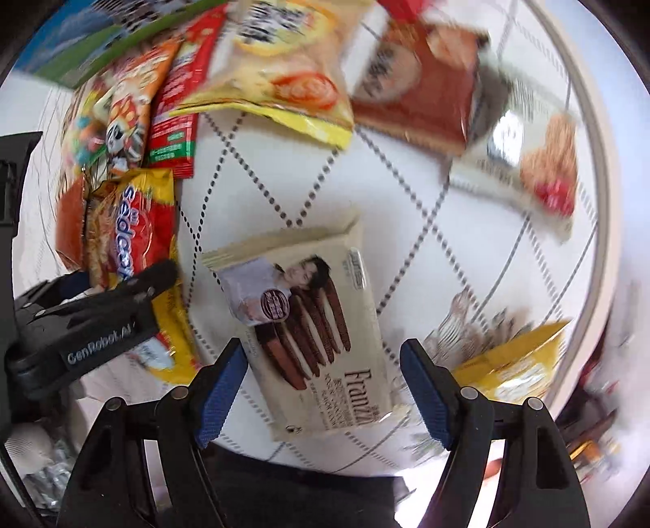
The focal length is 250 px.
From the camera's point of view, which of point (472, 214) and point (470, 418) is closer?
point (470, 418)

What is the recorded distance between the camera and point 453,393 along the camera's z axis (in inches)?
2.48

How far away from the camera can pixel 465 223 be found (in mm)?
104

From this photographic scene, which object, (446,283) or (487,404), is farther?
(446,283)

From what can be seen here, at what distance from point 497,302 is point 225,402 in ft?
0.450

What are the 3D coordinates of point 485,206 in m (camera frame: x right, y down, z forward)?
(0.079, -0.034, 0.100)

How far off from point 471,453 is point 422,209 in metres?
0.101

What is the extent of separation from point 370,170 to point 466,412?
105 mm

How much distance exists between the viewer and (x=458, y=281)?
11.2 centimetres

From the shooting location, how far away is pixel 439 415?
61 millimetres

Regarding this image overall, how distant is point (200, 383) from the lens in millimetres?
75

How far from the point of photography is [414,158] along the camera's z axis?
0.103 meters

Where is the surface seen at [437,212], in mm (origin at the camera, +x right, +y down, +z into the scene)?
(54, -30, 107)

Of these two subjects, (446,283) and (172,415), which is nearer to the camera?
(172,415)

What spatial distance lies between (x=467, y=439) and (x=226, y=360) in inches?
3.48

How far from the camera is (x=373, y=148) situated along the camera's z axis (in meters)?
0.106

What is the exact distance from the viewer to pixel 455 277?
4.40 inches
